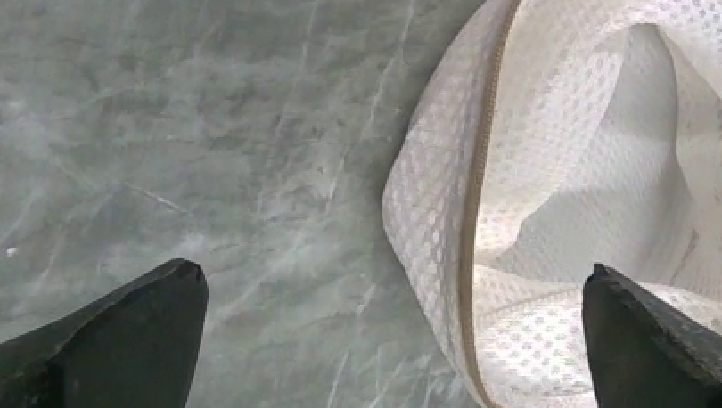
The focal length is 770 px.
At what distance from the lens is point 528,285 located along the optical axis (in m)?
0.267

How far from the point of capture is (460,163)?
0.184 m

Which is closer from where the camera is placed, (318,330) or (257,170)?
(257,170)

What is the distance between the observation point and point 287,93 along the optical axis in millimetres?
224

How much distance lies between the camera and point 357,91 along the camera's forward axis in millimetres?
236

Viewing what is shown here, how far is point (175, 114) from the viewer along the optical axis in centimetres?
20.8

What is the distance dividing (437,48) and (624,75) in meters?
0.093

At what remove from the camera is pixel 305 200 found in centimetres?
23.6

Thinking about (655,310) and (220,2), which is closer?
(655,310)

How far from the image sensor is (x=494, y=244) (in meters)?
0.259

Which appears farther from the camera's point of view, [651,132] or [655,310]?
[651,132]

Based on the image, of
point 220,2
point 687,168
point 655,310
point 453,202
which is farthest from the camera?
point 687,168

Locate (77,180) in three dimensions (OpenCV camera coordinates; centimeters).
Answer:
(-7.1, -0.6, 20.0)

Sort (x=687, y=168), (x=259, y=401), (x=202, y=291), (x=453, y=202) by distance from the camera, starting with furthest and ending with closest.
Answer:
(x=687, y=168) > (x=259, y=401) > (x=453, y=202) > (x=202, y=291)

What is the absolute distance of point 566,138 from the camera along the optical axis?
0.731ft

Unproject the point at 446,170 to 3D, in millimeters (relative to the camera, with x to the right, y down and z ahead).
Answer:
(22, -8, 191)

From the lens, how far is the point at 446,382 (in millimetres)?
285

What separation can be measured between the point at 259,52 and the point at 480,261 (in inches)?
4.20

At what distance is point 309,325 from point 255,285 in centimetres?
2.4

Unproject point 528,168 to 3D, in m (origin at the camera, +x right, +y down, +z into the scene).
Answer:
(0.050, -0.011, 0.227)

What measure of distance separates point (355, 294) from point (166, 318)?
5.00 inches

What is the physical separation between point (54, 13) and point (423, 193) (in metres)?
0.100

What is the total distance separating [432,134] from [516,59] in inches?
1.15
